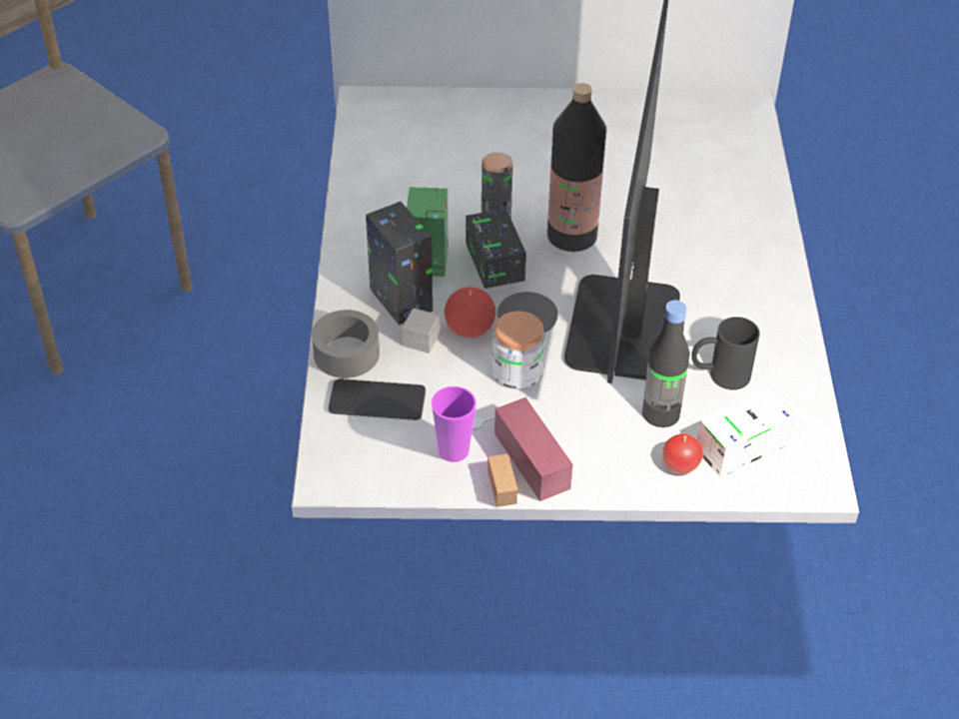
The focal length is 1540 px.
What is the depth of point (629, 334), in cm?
247.8
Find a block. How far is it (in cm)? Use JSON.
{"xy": [421, 331], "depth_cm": 243.8}
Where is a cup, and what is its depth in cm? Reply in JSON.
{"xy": [454, 421], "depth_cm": 223.1}
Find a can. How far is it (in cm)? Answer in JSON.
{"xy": [496, 182], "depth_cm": 259.2}
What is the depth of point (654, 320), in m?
2.510
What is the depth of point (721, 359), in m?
2.381
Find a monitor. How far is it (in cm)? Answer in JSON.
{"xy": [636, 251], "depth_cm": 234.7}
